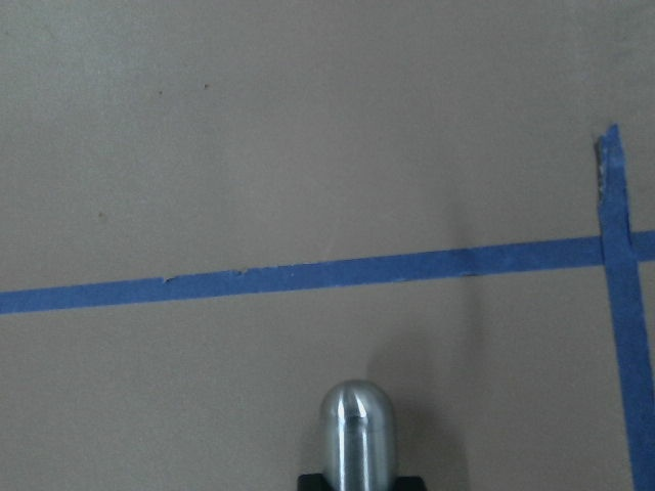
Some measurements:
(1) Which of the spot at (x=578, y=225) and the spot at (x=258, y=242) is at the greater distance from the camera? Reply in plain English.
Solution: The spot at (x=258, y=242) is farther.
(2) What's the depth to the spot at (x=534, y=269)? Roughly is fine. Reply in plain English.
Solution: The spot at (x=534, y=269) sits about 0.16 m away.
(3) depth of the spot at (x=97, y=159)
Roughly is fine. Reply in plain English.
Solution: It's 0.21 m away.
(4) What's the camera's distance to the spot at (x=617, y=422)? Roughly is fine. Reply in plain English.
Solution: Approximately 0.15 m.
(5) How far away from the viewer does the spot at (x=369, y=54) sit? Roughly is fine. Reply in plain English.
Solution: Estimated at 0.18 m.
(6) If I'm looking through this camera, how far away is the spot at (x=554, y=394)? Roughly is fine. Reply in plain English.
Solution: Close to 0.16 m.
